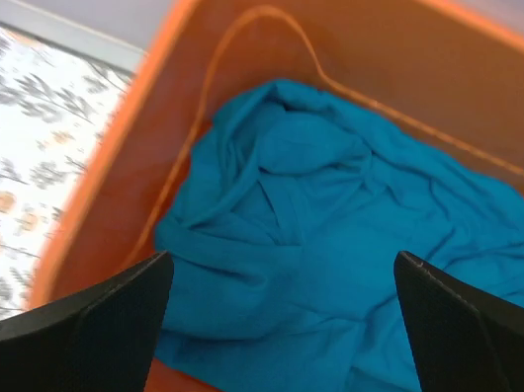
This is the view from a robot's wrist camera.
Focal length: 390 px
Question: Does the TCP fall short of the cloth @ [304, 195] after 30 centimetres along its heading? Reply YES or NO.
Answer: NO

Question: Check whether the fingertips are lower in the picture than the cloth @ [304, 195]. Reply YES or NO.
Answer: YES

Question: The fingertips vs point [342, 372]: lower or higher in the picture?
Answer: higher

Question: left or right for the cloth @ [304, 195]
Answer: right

